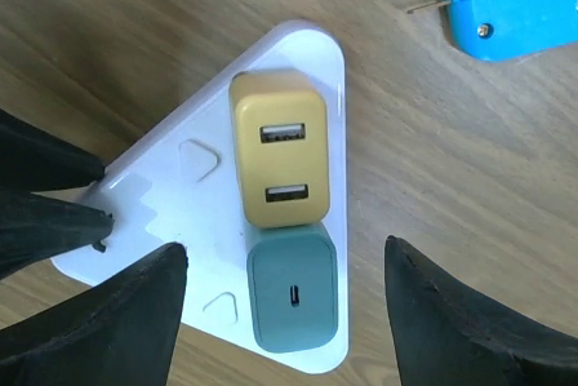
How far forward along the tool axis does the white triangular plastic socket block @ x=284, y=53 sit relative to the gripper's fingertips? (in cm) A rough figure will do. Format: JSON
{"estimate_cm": 7}

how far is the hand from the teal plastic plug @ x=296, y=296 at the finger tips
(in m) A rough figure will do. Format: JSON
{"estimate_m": 0.02}

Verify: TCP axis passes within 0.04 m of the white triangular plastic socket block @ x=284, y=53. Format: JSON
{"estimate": true}

